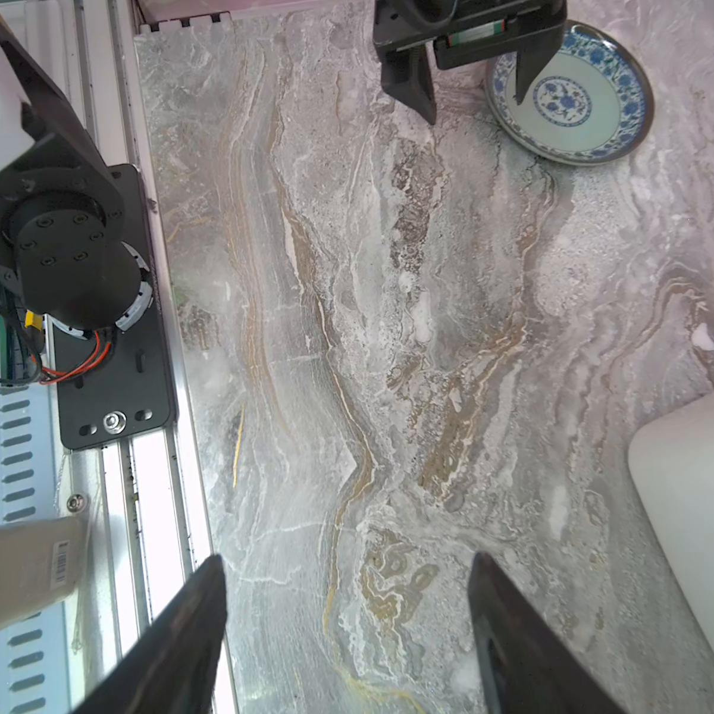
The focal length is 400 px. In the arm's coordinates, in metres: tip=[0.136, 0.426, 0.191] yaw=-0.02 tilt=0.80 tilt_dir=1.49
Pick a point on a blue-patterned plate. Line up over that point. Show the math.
Blue-patterned plate: pixel (582, 117)
Spot straight below the gripper: (324, 525)
Error right in the image ≈ 0.227 m
Error up in the image ≈ 0.318 m
Image right, in the arm's axes = (cos(yaw), sin(yaw)) = (cos(-0.02), sin(-0.02)) = (1.000, -0.020)
Image up, in the arm's axes = (-sin(yaw), cos(yaw)) = (0.020, 1.000)
Move = error right * image right + error up * image up = 0.227 * (1.000, -0.020) + 0.318 * (0.020, 1.000) = (0.233, 0.313) m
Target = tip + move = (0.136, 0.426) + (0.233, 0.313) = (0.369, 0.739) m
Distance to move = sqrt(0.233^2 + 0.313^2) = 0.390 m
Lined up to begin with (within 0.02 m)? 0.390 >= 0.02, so no
